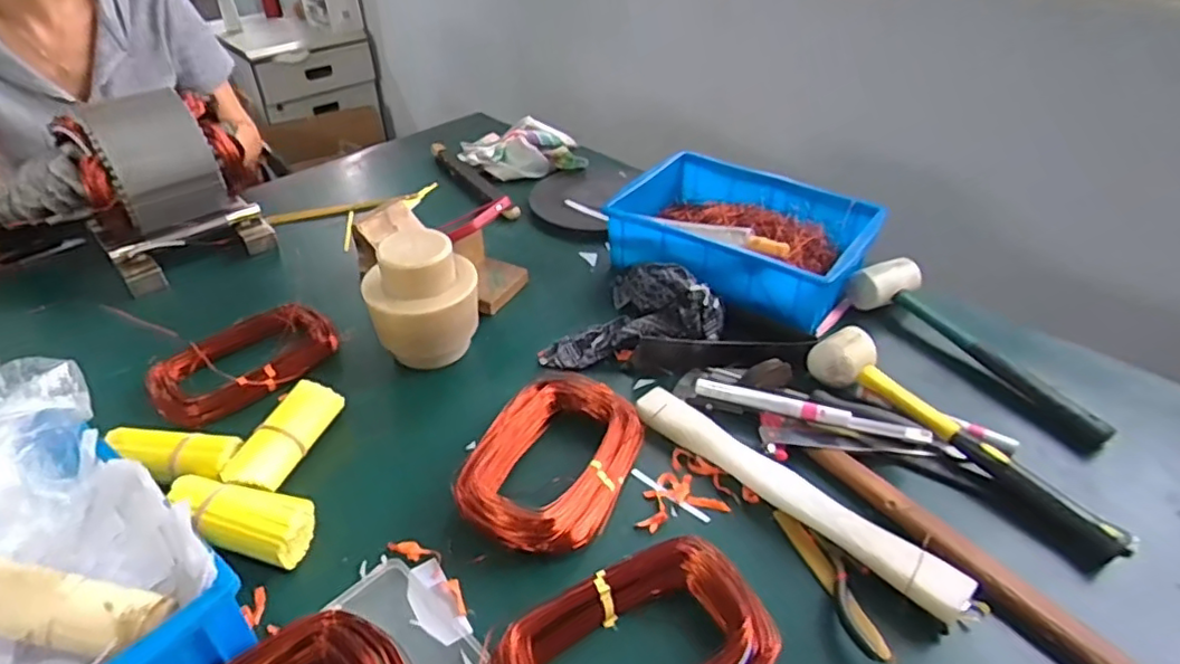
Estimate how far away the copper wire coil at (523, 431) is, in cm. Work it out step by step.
Opposite edges: (608, 386), (500, 543)
True size ~ 16.3 cm
Apparent size = sqrt((608 - 500)**2 + (543 - 386)**2) = 191 px
Focal length ~ 660 px
Depth = focal length * true size / apparent size = 660 * 16.3 / 191 = 56.3 cm
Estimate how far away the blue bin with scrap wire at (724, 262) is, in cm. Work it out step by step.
Opposite edges: (620, 191), (854, 273)
True size ~ 31.1 cm
Apparent size = sqrt((854 - 620)**2 + (273 - 191)**2) = 248 px
Depth = focal length * true size / apparent size = 660 * 31.1 / 248 = 82.8 cm
